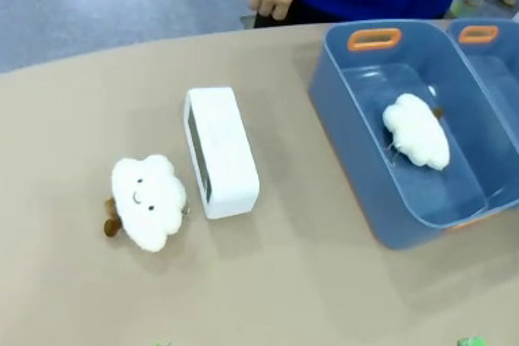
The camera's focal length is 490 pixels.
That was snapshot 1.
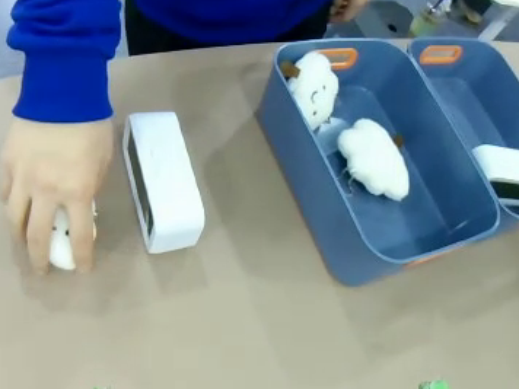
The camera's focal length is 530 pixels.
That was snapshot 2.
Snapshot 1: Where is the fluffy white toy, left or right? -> right
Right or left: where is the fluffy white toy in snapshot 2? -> right
